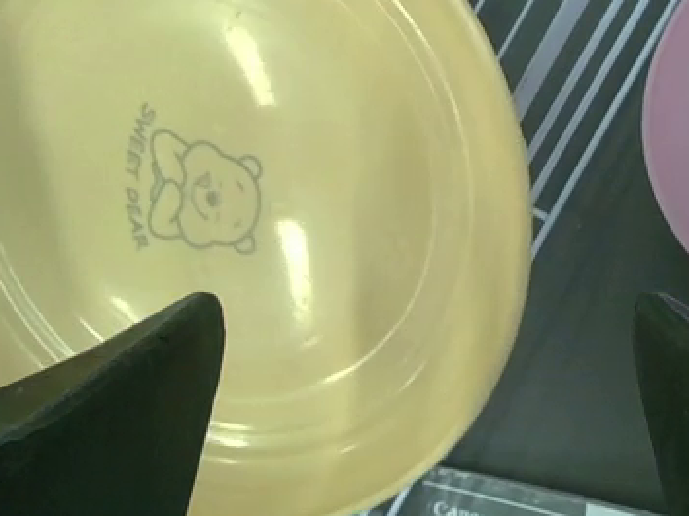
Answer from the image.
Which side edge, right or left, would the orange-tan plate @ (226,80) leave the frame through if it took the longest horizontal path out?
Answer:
right
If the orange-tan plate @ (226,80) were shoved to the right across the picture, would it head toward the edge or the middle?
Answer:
the middle
